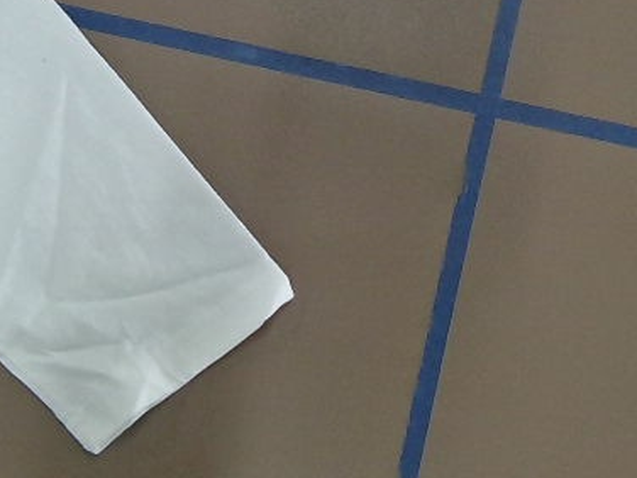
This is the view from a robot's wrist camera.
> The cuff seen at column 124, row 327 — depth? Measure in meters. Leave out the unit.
0.367
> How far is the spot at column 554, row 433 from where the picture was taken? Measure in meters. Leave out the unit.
0.376
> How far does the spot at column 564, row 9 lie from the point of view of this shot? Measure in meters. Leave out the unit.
0.399
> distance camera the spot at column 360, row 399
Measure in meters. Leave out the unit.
0.373
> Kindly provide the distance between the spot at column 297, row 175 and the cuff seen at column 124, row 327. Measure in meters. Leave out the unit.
0.111
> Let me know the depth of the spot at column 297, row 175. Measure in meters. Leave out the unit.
0.383
